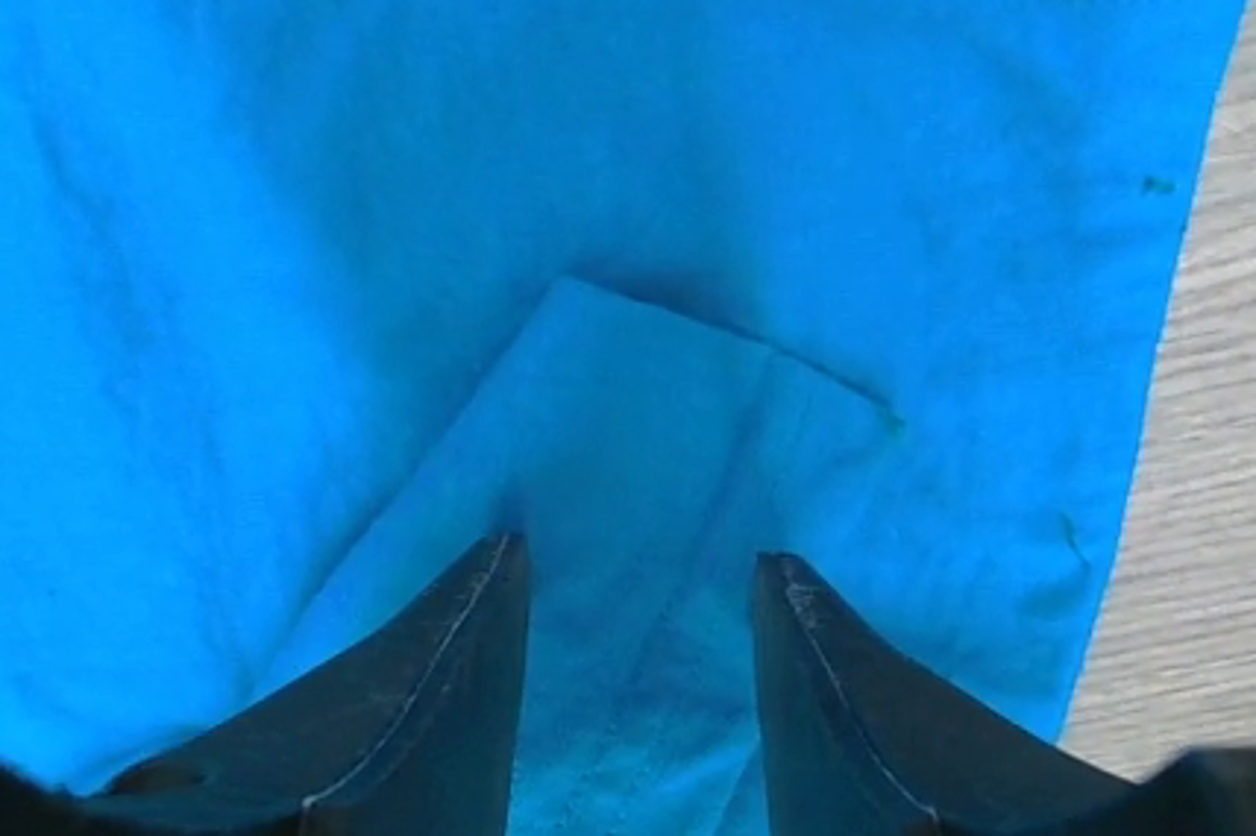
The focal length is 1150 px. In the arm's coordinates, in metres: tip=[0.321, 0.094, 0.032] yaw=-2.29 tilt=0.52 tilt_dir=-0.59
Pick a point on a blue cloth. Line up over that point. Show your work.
Blue cloth: pixel (283, 165)
Going straight down, the gripper lands at: (642, 543)
Offset right in the image ≈ -0.045 m
Offset up in the image ≈ 0.051 m
Image right, in the arm's axes = (cos(yaw), sin(yaw)) = (cos(-2.29), sin(-2.29)) = (-0.659, -0.752)
Image up, in the arm's axes = (-sin(yaw), cos(yaw)) = (0.752, -0.659)
Move = offset right * image right + offset up * image up = -0.045 * (-0.659, -0.752) + 0.051 * (0.752, -0.659) = (0.068, 0.000) m
New position = tip + move = (0.321, 0.094) + (0.068, 0.000) = (0.389, 0.094) m
Distance to move = sqrt(0.068^2 + 0.000^2) = 0.068 m
Lined up to begin with (within 0.02 m)? 0.068 >= 0.02, so no
